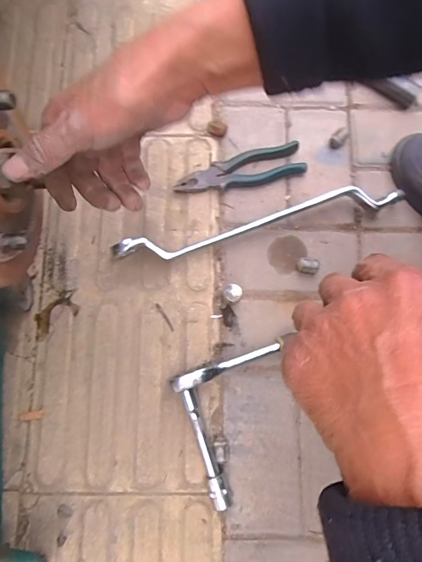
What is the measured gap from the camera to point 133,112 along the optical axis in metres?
0.232

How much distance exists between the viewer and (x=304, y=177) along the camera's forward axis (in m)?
0.575

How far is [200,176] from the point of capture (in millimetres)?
564

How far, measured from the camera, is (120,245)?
51.2 centimetres

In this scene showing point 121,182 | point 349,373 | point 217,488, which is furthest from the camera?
point 217,488

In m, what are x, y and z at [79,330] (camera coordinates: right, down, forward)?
(-0.180, 0.067, 0.530)

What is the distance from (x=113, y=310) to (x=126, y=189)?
0.259 m

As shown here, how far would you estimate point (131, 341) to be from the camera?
1.732 feet

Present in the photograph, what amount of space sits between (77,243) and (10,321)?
0.139 m

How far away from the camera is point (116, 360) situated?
0.523 metres

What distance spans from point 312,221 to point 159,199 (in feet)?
0.738

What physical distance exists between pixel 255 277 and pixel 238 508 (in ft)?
0.969

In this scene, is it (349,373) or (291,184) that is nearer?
(349,373)

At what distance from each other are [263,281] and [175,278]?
12.4 cm

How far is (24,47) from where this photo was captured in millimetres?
633

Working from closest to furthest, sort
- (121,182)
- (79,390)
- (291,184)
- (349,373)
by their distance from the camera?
1. (349,373)
2. (121,182)
3. (79,390)
4. (291,184)

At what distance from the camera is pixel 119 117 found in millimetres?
230

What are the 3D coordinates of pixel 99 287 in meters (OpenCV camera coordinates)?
(-0.155, 0.009, 0.540)

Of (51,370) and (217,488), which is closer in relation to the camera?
(217,488)

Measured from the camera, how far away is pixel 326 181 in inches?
22.83

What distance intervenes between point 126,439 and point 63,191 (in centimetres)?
34.0

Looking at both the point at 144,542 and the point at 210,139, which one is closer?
the point at 144,542

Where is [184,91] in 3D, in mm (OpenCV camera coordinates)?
(-17, -119, 243)
